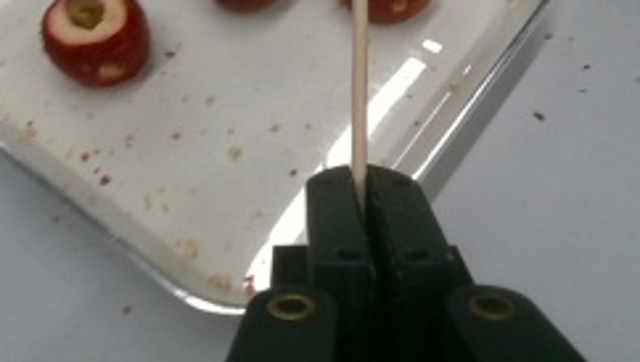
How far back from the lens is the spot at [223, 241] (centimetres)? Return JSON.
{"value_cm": 14.9}
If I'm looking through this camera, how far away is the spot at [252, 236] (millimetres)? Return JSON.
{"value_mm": 150}
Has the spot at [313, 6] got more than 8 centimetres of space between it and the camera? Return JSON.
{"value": true}
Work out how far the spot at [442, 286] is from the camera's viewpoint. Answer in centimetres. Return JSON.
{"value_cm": 7.0}
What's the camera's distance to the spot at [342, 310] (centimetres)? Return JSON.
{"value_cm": 7.2}
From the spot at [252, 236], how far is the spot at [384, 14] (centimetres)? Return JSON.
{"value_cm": 7.6}
